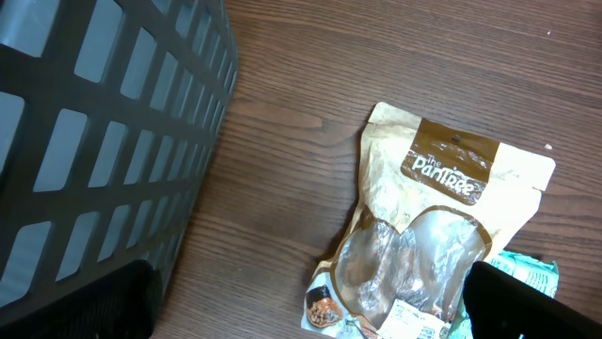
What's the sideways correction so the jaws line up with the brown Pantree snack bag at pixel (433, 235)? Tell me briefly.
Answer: Maybe 113 mm right.
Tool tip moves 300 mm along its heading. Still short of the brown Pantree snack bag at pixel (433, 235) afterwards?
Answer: No
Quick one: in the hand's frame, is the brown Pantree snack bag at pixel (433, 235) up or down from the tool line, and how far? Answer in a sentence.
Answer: The gripper should go 94 mm down.
